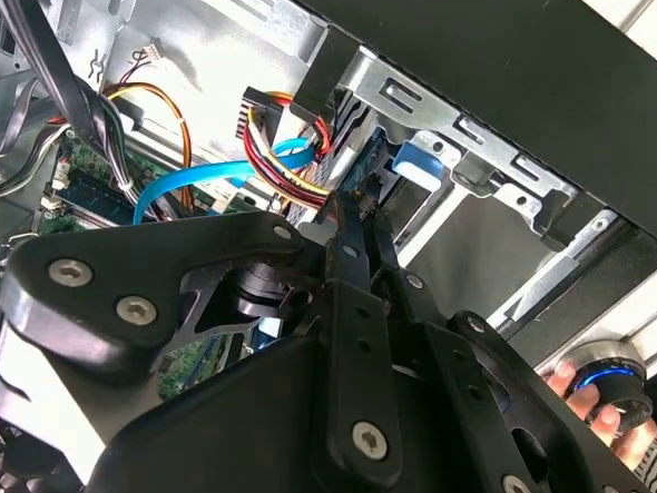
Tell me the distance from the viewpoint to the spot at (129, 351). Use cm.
6.4 centimetres.
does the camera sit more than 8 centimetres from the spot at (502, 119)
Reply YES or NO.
YES.
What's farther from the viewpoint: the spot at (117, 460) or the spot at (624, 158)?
The spot at (624, 158).
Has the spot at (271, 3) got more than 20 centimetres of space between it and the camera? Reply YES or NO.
NO.
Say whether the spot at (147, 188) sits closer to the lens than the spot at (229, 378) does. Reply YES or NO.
NO.
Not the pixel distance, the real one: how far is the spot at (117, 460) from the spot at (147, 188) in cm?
15.0 centimetres.
